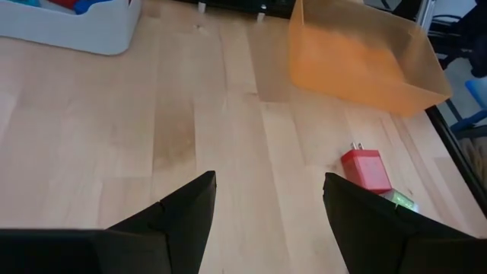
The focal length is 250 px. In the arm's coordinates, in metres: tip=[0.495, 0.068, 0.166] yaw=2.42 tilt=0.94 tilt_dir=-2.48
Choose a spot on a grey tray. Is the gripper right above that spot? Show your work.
Grey tray: at (72, 28)
Spot straight below the gripper: (216, 245)
Offset right in the image ~ -0.189 m
Offset up in the image ~ 0.218 m
Image right, in the arm's axes = (cos(yaw), sin(yaw)) = (cos(2.42), sin(2.42)) = (-0.751, 0.661)
Image up, in the arm's axes = (-sin(yaw), cos(yaw)) = (-0.661, -0.751)
Move = offset right * image right + offset up * image up = -0.189 * (-0.751, 0.661) + 0.218 * (-0.661, -0.751) = (-0.002, -0.289) m
New position = tip + move = (0.495, 0.068) + (-0.002, -0.289) = (0.493, -0.221) m
Distance to move = sqrt((-0.002)**2 + (-0.289)**2) = 0.289 m
Lined up (within 0.02 m)? 0.289 >= 0.02, so no
